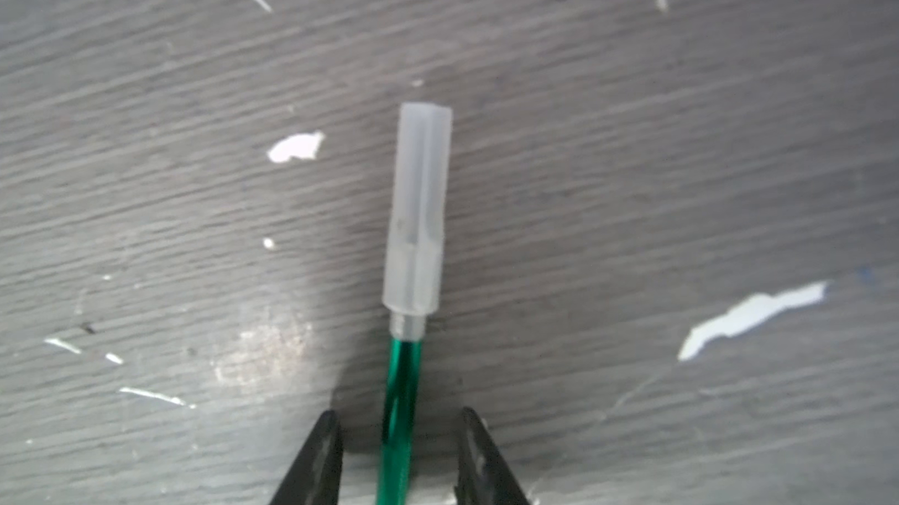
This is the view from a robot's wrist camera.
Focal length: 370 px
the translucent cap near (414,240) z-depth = 8.0 cm
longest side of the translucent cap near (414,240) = 4.9 cm
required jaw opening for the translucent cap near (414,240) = 1.2 cm
